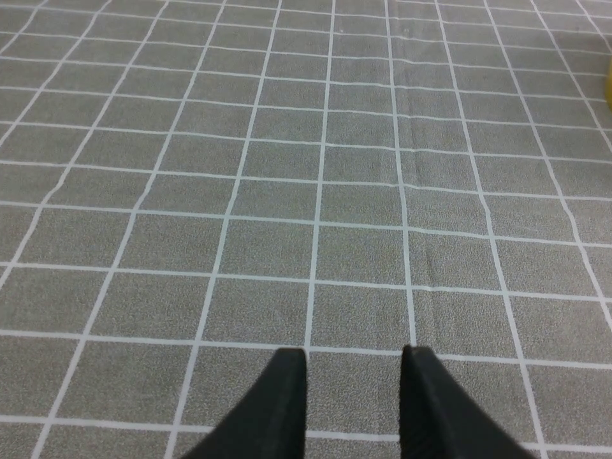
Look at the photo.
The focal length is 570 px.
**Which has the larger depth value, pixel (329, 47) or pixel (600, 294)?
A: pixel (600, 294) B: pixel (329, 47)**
B

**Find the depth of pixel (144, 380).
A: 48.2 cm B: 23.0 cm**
B

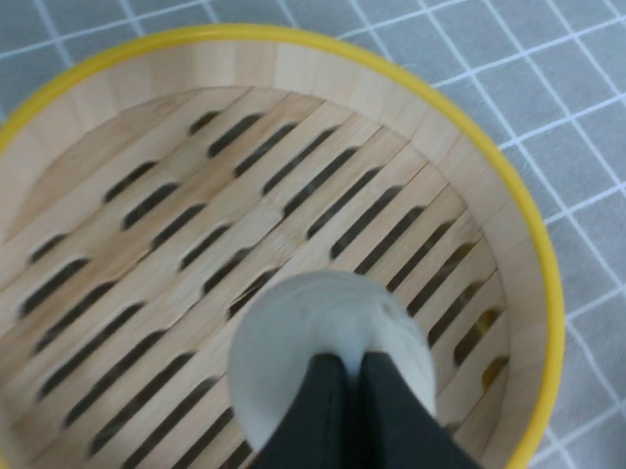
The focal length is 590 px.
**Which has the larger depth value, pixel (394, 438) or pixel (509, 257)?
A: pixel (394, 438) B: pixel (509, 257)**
B

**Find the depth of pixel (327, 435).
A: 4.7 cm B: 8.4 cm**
B

